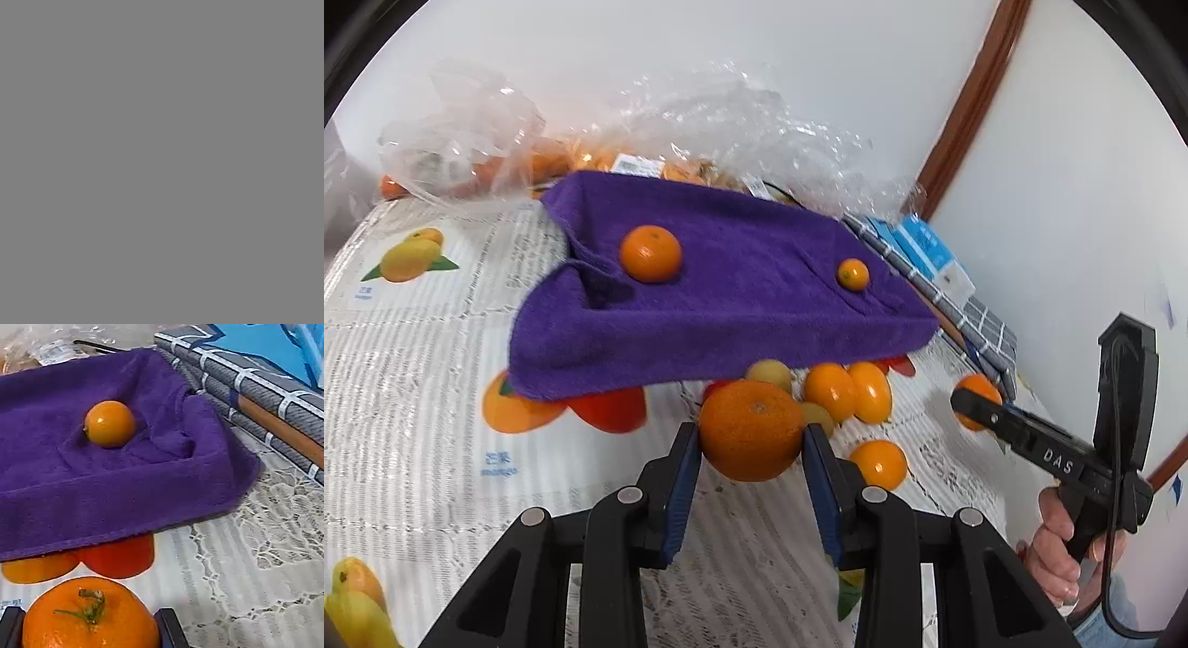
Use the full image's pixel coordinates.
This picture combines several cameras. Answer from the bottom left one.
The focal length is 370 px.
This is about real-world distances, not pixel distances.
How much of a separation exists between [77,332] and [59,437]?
181mm

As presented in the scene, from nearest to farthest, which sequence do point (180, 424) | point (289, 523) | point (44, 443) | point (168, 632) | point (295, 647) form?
point (168, 632), point (295, 647), point (289, 523), point (180, 424), point (44, 443)

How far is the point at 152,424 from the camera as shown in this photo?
262 millimetres

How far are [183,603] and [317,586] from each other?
65 mm

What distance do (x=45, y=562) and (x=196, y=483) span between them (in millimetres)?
88

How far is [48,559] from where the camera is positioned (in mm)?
186

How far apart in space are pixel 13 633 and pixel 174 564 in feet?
0.33

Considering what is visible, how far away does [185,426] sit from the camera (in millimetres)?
241

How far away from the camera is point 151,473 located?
0.597 ft

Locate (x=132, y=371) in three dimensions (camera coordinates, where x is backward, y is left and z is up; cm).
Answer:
(-32.2, 2.4, 10.3)

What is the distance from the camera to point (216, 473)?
18.9 cm

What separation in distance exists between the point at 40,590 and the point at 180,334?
0.836 ft

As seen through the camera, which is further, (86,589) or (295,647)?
(295,647)

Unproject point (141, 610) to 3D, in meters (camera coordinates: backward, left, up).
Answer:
(-0.103, 0.005, -0.036)

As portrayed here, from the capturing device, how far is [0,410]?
13.03 inches

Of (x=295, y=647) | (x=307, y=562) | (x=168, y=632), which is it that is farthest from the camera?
(x=307, y=562)

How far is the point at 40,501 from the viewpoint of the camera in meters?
0.17

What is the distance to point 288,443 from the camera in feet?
0.76

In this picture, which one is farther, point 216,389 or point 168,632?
point 216,389

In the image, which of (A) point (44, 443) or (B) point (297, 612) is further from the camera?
(A) point (44, 443)

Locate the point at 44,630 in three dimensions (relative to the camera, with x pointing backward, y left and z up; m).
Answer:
(-0.091, 0.031, -0.039)

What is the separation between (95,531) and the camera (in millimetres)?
186

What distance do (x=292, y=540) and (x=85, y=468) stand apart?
134 mm
